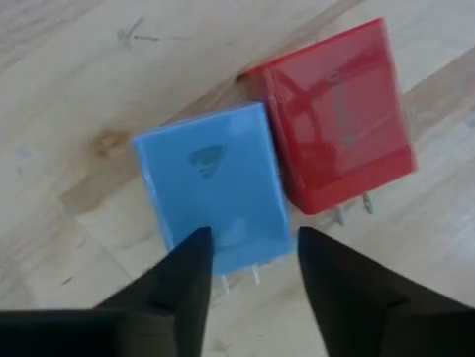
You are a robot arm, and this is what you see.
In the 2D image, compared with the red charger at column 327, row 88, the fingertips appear lower.
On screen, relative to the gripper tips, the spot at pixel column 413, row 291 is lower.
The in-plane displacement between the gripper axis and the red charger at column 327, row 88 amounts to 2.4 cm to the right and 4.8 cm up.
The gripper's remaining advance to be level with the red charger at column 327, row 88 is 1.3 cm.
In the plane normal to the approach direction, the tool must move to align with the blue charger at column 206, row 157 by 1.6 cm to the left and 2.7 cm up.
